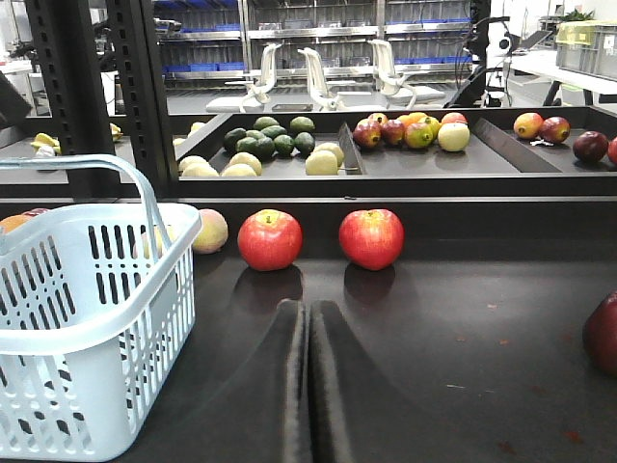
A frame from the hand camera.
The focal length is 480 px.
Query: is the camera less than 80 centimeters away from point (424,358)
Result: Yes
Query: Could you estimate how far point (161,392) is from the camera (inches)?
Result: Estimated at 19.7 inches.
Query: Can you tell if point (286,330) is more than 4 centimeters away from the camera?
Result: Yes
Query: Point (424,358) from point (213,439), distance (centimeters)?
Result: Somewhere around 50.9 centimeters.
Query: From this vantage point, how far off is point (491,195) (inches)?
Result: Roughly 35.4 inches from the viewpoint.
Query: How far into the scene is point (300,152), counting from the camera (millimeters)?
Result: I'd say 1367 millimeters.
